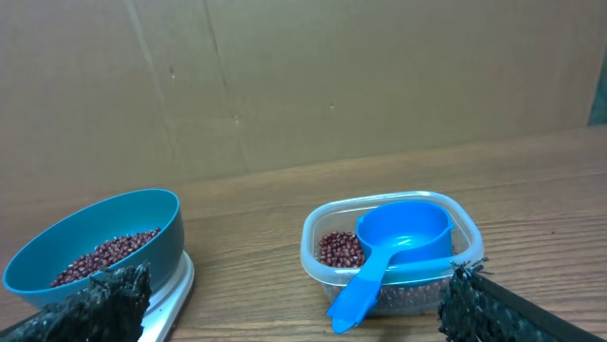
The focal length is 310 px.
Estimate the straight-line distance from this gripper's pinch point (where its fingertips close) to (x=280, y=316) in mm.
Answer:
248

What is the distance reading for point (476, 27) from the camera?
0.517m

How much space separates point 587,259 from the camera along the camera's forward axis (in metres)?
0.307

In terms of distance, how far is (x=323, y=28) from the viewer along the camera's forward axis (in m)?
0.535

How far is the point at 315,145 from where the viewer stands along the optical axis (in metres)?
0.629

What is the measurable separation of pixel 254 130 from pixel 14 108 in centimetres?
50.8

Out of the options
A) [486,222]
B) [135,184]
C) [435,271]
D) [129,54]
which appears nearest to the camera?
[435,271]

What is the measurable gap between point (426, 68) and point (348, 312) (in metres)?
0.477

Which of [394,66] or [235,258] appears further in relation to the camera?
[394,66]

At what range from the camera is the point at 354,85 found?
0.573m

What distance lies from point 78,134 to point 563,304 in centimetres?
82.9

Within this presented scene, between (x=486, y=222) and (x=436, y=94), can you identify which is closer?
(x=486, y=222)

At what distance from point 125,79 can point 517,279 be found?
69.2 centimetres

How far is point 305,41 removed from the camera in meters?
0.547

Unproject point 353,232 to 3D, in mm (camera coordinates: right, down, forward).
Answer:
(60, 72, 354)

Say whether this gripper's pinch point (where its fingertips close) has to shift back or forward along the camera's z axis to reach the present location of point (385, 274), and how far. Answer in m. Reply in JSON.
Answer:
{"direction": "forward", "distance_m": 0.159}

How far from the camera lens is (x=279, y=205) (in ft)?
1.690

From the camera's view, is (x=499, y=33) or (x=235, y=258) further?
(x=499, y=33)

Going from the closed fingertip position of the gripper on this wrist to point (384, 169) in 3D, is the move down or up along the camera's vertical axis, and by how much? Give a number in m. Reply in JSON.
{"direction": "up", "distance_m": 0.035}

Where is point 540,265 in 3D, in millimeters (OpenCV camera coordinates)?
(244, 98, 311)

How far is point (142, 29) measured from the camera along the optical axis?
0.556 meters

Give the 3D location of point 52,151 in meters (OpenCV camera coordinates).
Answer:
(-0.550, -0.040, 0.674)

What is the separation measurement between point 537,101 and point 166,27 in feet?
2.266

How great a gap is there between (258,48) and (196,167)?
0.932 ft

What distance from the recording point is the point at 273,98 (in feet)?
1.950

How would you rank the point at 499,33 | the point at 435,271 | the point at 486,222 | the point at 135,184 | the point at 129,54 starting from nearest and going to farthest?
1. the point at 435,271
2. the point at 486,222
3. the point at 499,33
4. the point at 129,54
5. the point at 135,184

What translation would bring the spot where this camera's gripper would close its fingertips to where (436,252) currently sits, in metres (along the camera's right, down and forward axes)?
(0.117, 0.036, 0.169)
